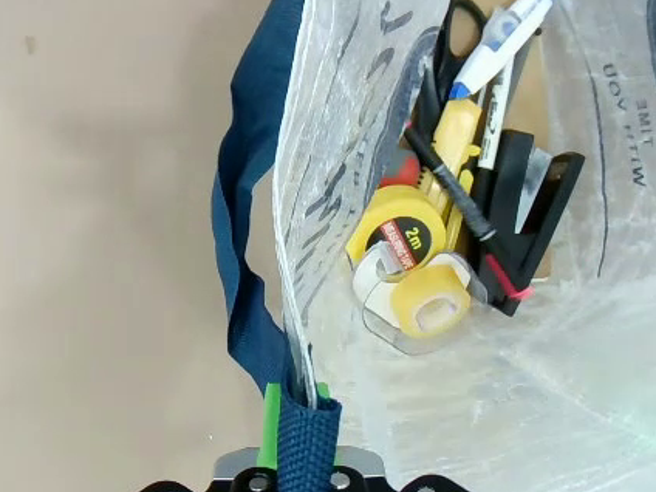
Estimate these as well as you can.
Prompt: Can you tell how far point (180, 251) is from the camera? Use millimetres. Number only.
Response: 354

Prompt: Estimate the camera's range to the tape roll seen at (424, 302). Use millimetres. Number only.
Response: 334

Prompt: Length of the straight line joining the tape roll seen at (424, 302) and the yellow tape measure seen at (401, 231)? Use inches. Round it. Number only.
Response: 2

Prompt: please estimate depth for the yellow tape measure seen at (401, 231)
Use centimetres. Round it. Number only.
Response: 33

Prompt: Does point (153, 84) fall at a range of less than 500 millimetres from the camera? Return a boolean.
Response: true

